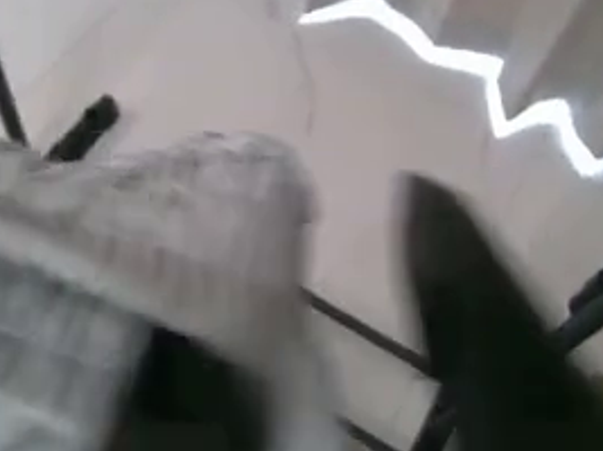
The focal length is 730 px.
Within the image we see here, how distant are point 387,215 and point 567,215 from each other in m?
0.321

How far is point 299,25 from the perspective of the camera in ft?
4.526

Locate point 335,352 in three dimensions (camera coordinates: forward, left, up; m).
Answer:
(1.091, -0.048, -0.189)

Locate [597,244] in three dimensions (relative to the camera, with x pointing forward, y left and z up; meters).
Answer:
(1.254, -0.497, -0.032)

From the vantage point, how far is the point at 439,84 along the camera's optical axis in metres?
1.360

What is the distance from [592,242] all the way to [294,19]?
0.669 metres

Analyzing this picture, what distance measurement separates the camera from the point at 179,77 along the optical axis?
128.9cm

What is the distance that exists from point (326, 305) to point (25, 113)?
599 mm

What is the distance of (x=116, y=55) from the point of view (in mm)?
1292

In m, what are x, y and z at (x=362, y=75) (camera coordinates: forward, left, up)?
(1.348, -0.109, 0.276)

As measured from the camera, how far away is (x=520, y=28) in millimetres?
1254

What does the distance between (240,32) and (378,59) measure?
261mm

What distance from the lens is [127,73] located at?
4.199ft

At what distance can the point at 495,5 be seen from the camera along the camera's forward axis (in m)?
1.261

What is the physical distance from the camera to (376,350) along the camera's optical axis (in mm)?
1108

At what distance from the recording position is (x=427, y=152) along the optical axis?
1.292 m

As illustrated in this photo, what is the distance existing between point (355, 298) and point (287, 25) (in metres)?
0.553

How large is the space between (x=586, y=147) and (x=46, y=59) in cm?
97.1
